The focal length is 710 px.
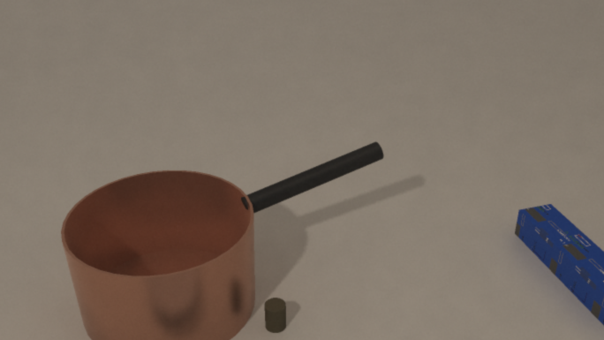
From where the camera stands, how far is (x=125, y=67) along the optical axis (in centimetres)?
141.0

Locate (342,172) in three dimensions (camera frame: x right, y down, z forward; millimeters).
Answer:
(46, 3, 808)

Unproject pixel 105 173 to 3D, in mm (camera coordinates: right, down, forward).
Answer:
(-293, 5, 1052)

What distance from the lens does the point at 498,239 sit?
2.963 feet

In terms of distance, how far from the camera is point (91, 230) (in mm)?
800

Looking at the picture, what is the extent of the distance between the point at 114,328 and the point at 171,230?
187 millimetres

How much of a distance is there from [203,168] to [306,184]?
31.1 centimetres

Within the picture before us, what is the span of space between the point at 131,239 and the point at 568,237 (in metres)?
0.53

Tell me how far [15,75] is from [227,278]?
877 millimetres

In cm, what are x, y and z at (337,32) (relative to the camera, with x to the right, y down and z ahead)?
(8.0, -30.8, 158.2)

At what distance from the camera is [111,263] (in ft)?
2.77

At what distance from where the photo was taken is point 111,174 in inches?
41.34

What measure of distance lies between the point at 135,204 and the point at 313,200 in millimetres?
259

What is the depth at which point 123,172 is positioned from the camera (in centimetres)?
105.4

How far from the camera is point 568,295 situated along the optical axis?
0.81 m

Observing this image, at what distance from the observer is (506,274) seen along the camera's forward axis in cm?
84.3

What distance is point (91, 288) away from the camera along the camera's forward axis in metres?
0.69
